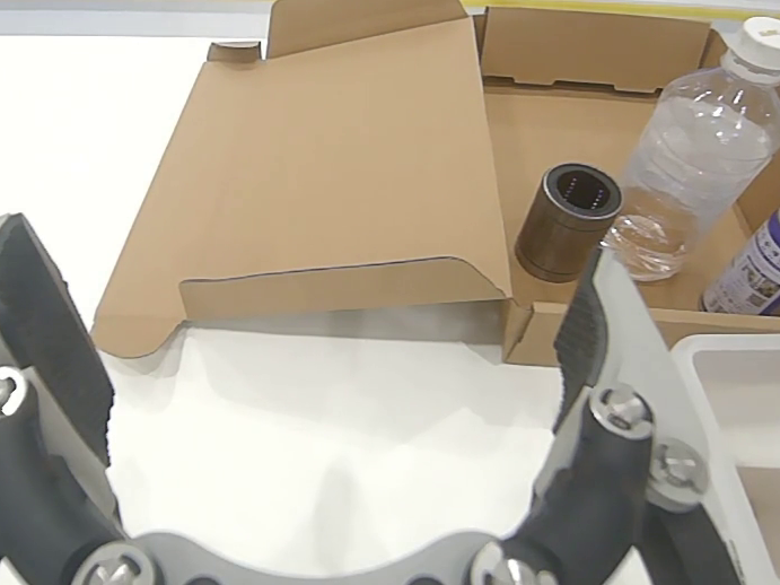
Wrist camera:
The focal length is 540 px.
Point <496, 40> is 4.5 centimetres above the table.
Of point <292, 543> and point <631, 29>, point <631, 29> is higher.
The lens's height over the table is 32.4 centimetres.
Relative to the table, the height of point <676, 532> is 23.6 centimetres.
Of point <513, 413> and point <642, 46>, point <513, 413> is lower.
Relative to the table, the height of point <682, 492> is 23.8 centimetres.
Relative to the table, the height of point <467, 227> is 6.1 centimetres.
